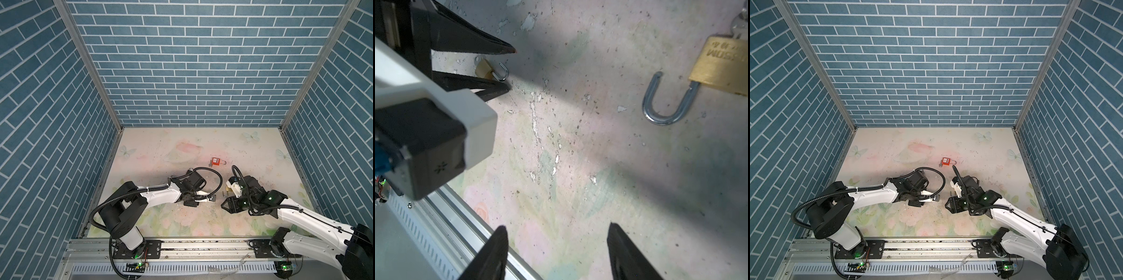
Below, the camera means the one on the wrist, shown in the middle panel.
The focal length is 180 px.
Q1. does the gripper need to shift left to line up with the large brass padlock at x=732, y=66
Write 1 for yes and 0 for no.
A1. 0

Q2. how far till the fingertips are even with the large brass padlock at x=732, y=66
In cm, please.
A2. The large brass padlock at x=732, y=66 is 5 cm ahead.

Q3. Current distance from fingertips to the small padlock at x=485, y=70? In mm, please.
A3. Approximately 183 mm.

